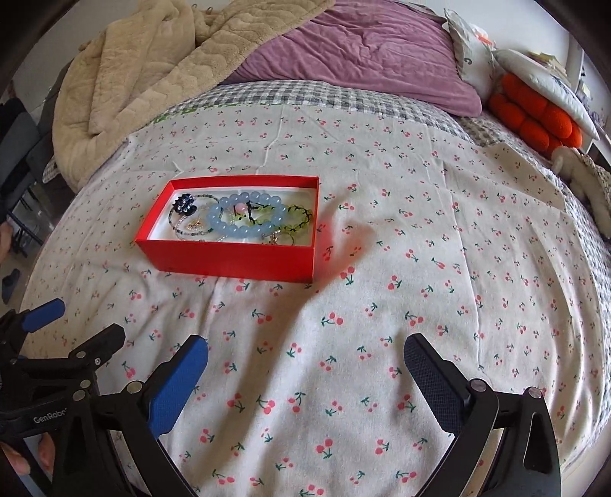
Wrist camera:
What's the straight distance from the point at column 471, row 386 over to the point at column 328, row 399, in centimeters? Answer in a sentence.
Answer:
From the point at column 471, row 386 to the point at column 328, row 399 it is 12.6 centimeters.
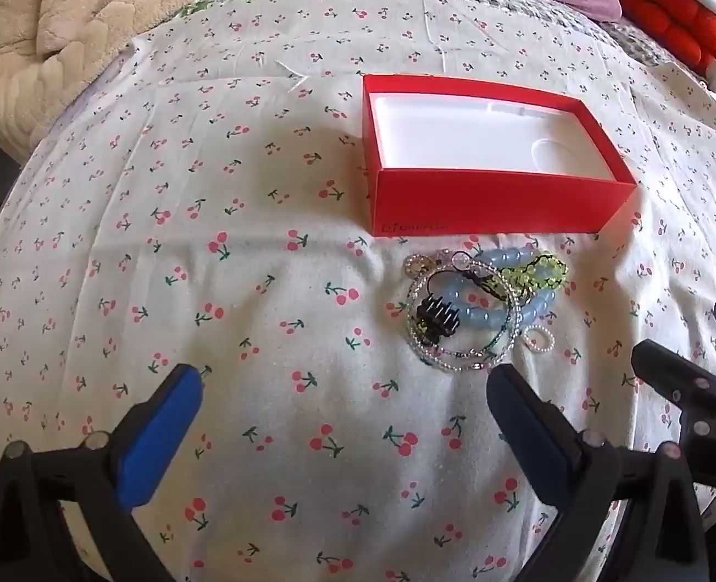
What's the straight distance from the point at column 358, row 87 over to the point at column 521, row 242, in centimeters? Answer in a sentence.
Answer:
From the point at column 358, row 87 to the point at column 521, row 242 it is 19.1 centimeters.
